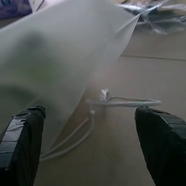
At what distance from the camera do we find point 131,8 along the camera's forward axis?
0.293 metres

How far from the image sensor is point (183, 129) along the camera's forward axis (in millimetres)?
72

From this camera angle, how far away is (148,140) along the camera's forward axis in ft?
0.292

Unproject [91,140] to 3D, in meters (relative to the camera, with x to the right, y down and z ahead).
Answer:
(-0.001, 0.044, 0.169)

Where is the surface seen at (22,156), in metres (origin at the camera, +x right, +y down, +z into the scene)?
(-0.024, 0.022, 0.059)

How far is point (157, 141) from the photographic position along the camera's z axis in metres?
0.079

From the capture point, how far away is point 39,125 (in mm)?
88

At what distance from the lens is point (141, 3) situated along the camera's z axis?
0.301 metres

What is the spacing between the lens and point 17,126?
66 millimetres

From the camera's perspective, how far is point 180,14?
26.8 cm

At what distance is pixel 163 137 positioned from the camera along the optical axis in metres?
0.074

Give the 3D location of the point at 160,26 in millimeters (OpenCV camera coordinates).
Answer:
(93, -92, 268)
